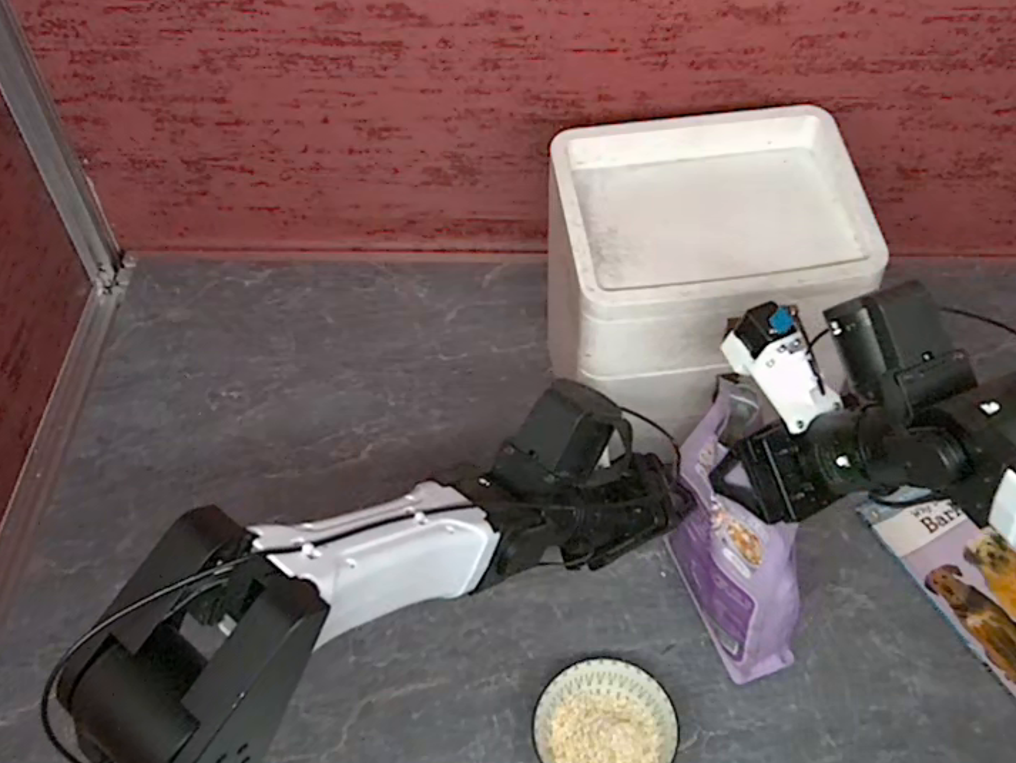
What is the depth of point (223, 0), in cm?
100.4
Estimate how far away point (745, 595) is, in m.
0.832
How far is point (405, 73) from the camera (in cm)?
106.8
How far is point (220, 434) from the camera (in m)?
1.073
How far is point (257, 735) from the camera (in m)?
0.503
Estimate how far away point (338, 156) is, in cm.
115.6
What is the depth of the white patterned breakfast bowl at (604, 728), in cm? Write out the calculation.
True size ≈ 12.2 cm
Endpoints: (529, 728), (678, 728)
Size in pixels = 678 − 529 = 149 px
Focal length ≈ 1030 px
Depth = focal length × true size / size in pixels = 1030 × 12.2 / 149 = 84.3 cm
